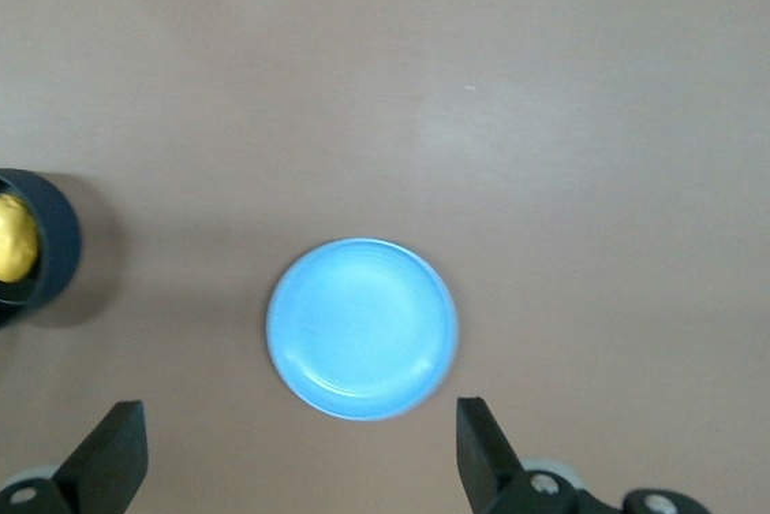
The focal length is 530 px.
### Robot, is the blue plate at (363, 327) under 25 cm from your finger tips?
no

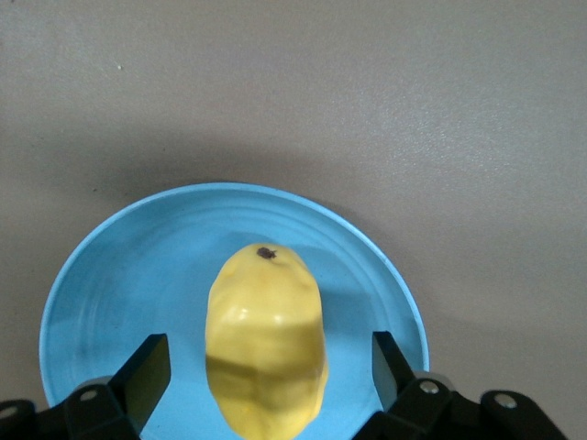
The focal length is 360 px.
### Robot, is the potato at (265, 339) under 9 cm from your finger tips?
yes

